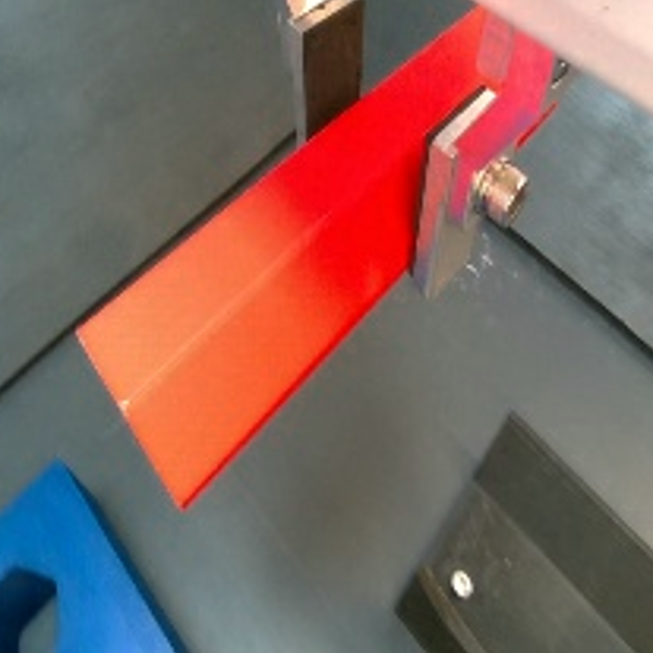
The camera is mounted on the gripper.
Operator: Estimate depth: pixel (361, 623). (in centimetres) Digits only.
Robot: 28
Operator: If I'm looking through this camera, how far away is the board seen at (48, 610)? (in centimetres) Digits only.
Robot: 28
Operator: How far into the scene is the fixture seen at (553, 578), counting from the camera? (in centimetres) Digits only.
Robot: 28
